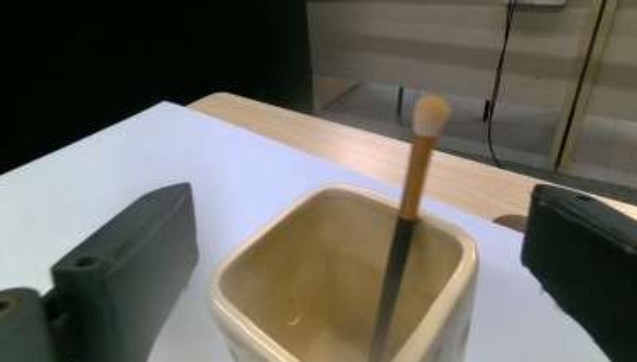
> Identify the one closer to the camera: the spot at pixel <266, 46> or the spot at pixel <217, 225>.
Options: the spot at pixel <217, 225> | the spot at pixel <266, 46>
the spot at pixel <217, 225>
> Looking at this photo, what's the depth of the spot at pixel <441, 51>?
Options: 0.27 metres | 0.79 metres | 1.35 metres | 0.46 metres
1.35 metres
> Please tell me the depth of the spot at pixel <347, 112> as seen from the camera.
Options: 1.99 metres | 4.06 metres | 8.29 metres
1.99 metres
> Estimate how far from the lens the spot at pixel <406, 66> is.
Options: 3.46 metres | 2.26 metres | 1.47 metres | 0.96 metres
1.47 metres
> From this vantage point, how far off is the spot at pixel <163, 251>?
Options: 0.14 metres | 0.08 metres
0.08 metres
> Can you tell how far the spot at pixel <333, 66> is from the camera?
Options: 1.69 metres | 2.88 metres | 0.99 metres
1.69 metres
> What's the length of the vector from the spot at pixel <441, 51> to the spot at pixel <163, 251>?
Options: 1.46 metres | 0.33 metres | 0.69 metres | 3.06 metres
1.46 metres
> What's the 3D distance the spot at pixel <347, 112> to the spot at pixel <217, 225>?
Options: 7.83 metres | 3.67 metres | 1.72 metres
1.72 metres
